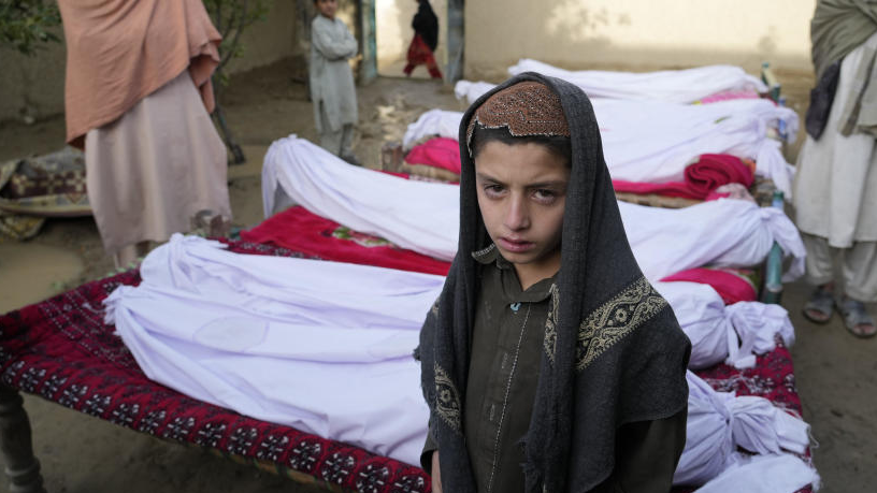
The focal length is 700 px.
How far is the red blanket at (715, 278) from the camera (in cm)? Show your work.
Endpoints: (674, 273), (756, 300)
Real size ≈ 35.4 cm
Apparent size = √((756 - 674)² + (300 - 273)²) = 86 px
Distance from the camera = focal length · real size / apparent size = 700 · 35.4 / 86 = 288.1 cm
